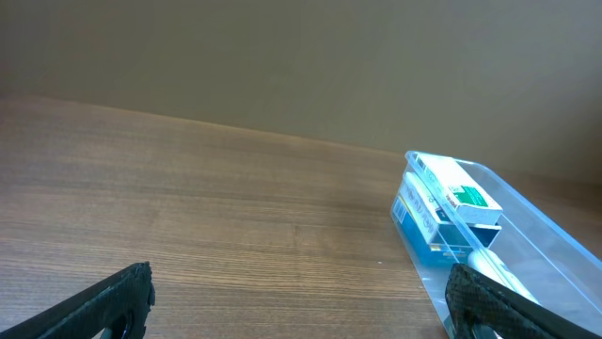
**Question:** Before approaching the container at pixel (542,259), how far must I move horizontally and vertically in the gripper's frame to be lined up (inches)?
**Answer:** right: 10.4 inches, down: 6.4 inches

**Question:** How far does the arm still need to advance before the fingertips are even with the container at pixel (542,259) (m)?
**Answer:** 0.186 metres

